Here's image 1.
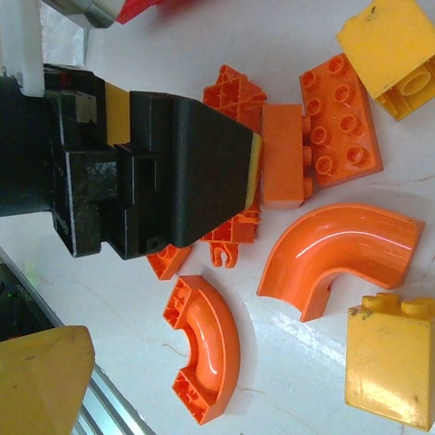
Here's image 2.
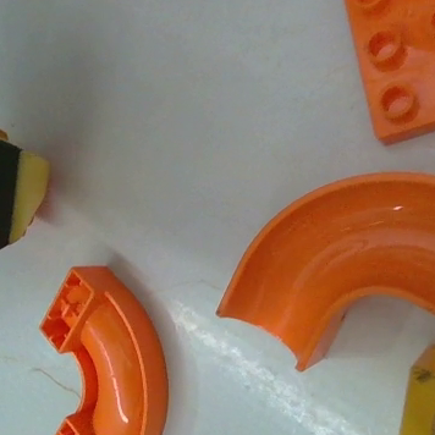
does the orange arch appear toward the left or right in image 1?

Right.

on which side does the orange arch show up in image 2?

Left.

